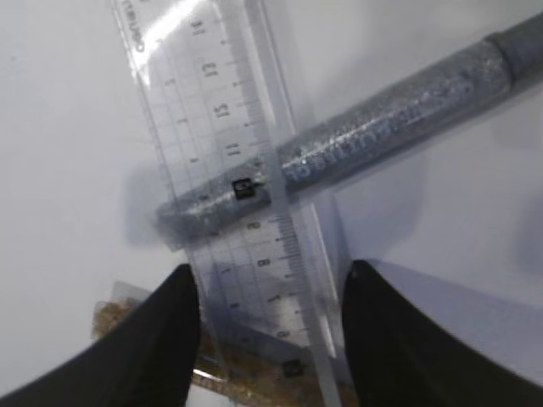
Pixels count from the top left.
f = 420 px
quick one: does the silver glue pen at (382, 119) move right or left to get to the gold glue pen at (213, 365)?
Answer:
Left
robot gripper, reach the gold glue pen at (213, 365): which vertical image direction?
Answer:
Down
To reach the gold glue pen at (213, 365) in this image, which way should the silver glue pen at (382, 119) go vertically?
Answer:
Down
